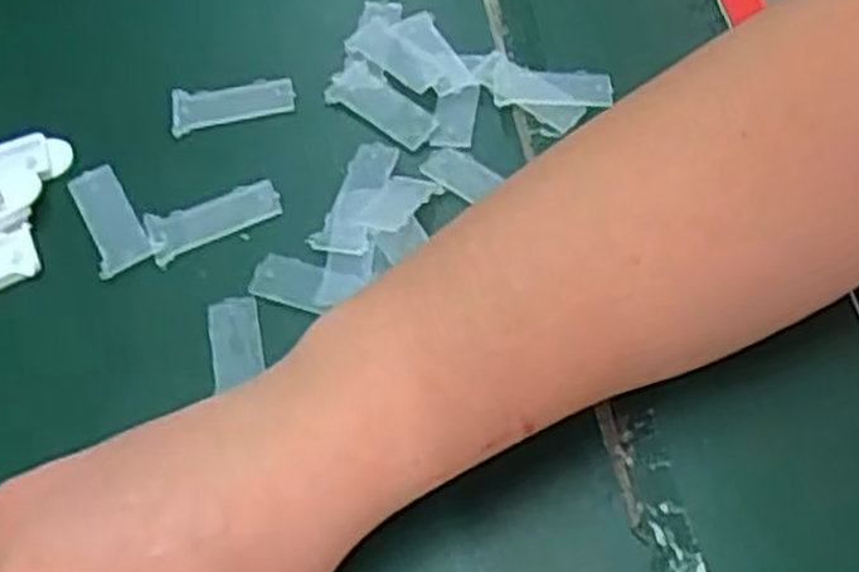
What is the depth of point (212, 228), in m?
0.360
